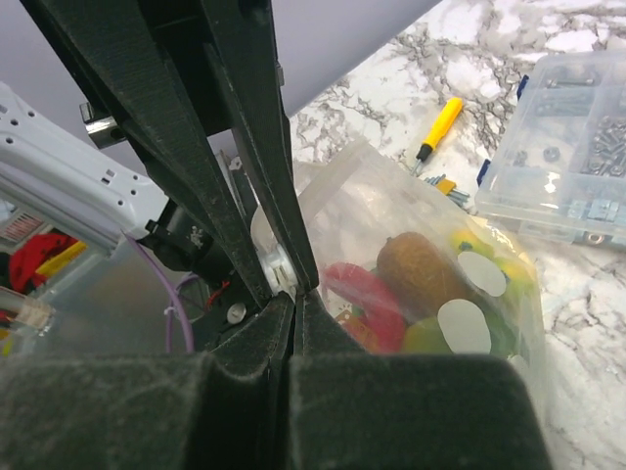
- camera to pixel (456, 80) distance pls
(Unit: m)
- ~0.524 m
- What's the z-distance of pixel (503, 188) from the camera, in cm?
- ~37.5 cm
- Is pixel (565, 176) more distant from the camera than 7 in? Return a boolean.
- true
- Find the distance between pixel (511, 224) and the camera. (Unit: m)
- ~0.367 m
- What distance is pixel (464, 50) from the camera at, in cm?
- ~54.9 cm
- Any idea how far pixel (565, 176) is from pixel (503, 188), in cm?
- ~5.6 cm
